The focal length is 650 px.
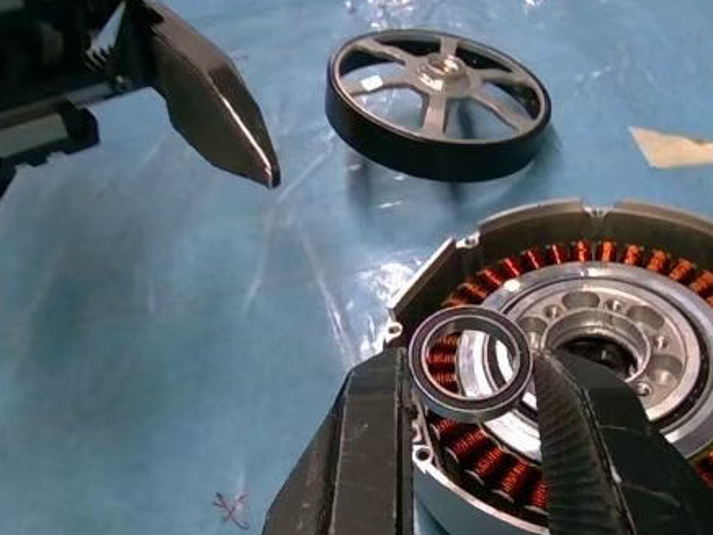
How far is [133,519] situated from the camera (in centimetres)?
16.3

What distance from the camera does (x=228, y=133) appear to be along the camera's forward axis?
0.527ft

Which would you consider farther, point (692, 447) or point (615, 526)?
point (692, 447)

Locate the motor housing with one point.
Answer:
(620,367)

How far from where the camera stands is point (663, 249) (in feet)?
0.53

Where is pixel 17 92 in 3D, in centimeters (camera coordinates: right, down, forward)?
(-8.9, -4.6, 17.8)

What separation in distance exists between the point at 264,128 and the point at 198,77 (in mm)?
20

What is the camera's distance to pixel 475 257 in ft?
0.53

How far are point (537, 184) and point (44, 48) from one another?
158mm

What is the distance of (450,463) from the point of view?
12.7cm

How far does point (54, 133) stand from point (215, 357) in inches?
3.03

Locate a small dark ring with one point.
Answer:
[471,364]

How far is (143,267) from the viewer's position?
0.24 m

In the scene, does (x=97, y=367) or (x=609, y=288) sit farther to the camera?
(x=97, y=367)

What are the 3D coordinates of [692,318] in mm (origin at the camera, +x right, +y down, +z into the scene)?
(74, 11, 137)

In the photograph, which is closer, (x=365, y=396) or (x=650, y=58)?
(x=365, y=396)

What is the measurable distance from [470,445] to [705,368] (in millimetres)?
51

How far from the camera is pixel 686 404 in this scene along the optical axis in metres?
0.12

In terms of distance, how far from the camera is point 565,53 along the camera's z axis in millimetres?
297
